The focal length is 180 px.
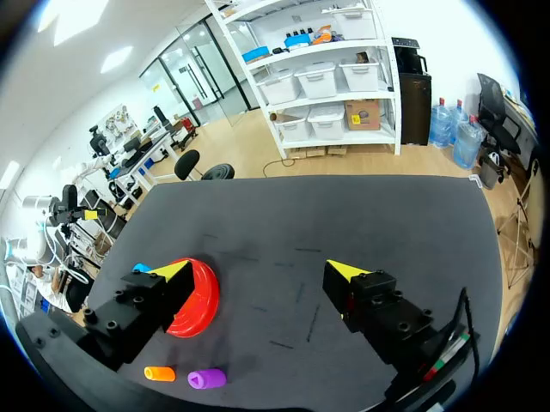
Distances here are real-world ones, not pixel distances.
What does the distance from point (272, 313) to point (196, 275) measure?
0.163 metres

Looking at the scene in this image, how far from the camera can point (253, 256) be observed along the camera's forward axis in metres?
0.323

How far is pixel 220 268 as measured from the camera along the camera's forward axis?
331 millimetres

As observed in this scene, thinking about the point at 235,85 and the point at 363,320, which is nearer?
the point at 363,320

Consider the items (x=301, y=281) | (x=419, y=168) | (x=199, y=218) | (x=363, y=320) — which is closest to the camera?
(x=363, y=320)

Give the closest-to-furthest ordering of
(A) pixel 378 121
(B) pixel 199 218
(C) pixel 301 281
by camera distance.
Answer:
1. (C) pixel 301 281
2. (B) pixel 199 218
3. (A) pixel 378 121

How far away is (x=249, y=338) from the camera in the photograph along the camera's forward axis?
217 mm

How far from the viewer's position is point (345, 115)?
1443mm

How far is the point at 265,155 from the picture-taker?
6.466ft

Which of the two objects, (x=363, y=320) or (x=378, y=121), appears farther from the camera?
(x=378, y=121)

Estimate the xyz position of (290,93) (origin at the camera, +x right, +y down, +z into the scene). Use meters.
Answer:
(0.201, -0.830, 1.215)

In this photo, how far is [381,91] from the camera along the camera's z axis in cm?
93.6

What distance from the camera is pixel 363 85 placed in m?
0.957

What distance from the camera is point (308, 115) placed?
1.429 metres

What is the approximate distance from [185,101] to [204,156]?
2208mm

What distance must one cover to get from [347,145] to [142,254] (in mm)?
1723

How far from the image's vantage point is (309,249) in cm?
28.9

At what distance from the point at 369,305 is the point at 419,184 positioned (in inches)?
13.41

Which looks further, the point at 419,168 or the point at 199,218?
the point at 419,168

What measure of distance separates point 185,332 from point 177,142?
156.68 inches

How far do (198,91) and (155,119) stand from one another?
1.257 m

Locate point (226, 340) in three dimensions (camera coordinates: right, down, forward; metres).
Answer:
(-0.062, 0.226, 0.224)

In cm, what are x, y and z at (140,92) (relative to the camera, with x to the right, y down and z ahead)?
(-336.4, -294.5, 339.9)
